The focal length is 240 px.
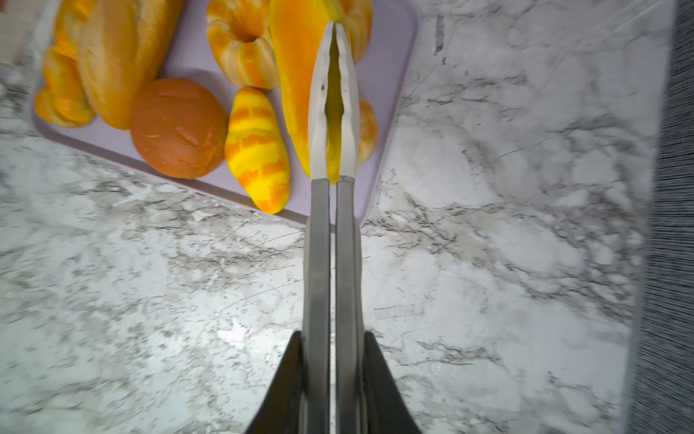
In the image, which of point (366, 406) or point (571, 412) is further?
point (571, 412)

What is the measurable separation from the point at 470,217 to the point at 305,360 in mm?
273

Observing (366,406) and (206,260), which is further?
(206,260)

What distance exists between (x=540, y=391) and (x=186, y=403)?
407 millimetres

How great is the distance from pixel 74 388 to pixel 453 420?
1.395 ft

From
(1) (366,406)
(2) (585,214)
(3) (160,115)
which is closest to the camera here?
(1) (366,406)

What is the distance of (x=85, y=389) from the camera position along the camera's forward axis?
266 millimetres

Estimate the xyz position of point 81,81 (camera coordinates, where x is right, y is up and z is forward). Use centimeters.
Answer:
(-26.5, 12.4, 25.1)

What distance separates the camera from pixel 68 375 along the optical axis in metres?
0.27

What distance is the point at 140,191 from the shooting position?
0.900 ft

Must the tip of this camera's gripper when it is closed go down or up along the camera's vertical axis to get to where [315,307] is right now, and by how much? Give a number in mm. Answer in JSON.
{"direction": "up", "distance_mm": 19}

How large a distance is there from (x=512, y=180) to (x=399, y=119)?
15.2cm

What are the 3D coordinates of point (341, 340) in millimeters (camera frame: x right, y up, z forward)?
(1, -42, 82)

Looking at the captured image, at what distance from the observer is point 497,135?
29.1cm

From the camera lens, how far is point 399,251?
0.28 metres

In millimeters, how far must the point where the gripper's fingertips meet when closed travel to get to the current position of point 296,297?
194

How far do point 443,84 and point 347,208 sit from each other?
26.9 centimetres

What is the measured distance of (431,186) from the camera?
0.29 metres

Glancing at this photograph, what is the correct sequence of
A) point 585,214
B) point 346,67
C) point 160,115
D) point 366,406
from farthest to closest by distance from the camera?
point 585,214 > point 160,115 > point 346,67 > point 366,406

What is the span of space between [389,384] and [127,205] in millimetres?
328

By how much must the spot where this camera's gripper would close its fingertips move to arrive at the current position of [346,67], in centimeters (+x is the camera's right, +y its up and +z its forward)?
(0.5, 10.9, 1.4)

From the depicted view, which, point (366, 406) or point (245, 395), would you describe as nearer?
point (366, 406)

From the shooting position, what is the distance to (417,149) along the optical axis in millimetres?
286

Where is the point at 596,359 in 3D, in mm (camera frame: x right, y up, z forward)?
(309, -168, 288)

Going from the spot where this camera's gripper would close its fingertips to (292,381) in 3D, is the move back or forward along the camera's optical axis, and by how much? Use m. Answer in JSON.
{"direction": "back", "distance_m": 0.032}

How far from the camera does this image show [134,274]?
0.891ft

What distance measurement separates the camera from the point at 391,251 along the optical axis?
282 millimetres
